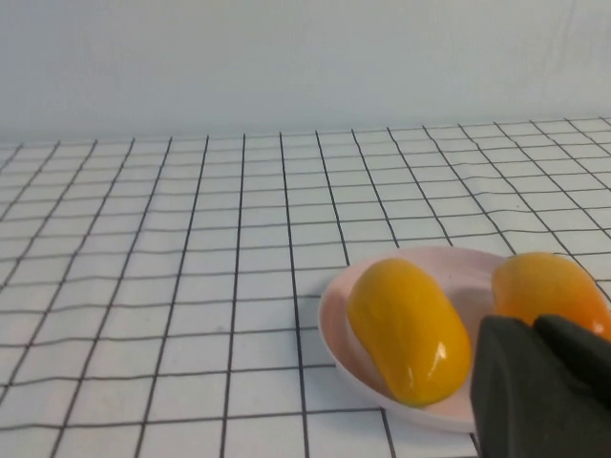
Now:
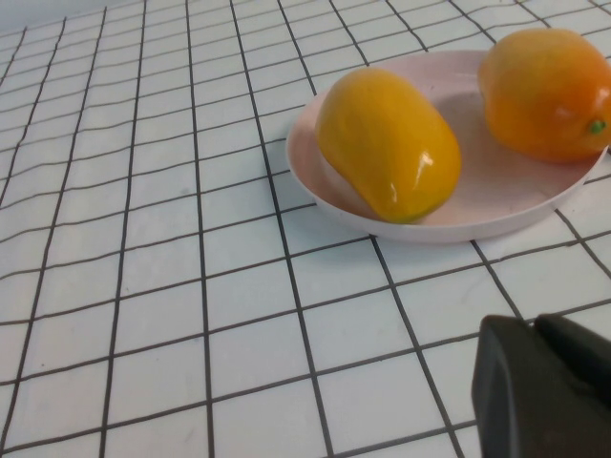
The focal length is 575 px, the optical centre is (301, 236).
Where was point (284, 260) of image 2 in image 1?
[300, 415]
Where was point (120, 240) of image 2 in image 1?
[155, 365]
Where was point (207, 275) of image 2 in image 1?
[229, 416]
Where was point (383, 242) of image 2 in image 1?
[391, 418]
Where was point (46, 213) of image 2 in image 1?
[92, 325]
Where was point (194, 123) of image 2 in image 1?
[236, 264]
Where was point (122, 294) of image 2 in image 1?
[149, 419]
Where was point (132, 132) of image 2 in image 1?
[180, 261]
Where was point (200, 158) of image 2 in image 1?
[238, 299]
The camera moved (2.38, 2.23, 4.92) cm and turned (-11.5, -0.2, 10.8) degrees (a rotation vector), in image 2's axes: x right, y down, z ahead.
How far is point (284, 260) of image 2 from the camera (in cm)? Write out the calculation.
Same point in image 1: (300, 415)
Lens distortion: small
With the camera's turn undone = (300, 415) rotated by (11.5, 0.2, -10.8) degrees = (324, 292)
Disparity in x = 324 - 284 = 40 px
Pixels from centre = 324 - 301 = 23 px
Depth = (focal length * move right - pixels from centre * move ahead) / disparity = (575 * 2.38 - 23 * 4.92) / 40 = (1368.5 - 113.16) / 40 = 1255.34 / 40 = 31.4 cm
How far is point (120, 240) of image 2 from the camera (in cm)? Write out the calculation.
Same point in image 1: (155, 365)
Lens distortion: small
With the camera's turn undone = (155, 365) rotated by (11.5, 0.2, -10.8) degrees = (177, 272)
Disparity in x = 177 - 120 = 57 px
Pixels from centre = 177 - 301 = -124 px
Depth = (focal length * move right - pixels from centre * move ahead) / disparity = (575 * 2.38 - (-124) * 4.92) / 57 = (1368.5 - (-610.08)) / 57 = 1978.58 / 57 = 34.7 cm
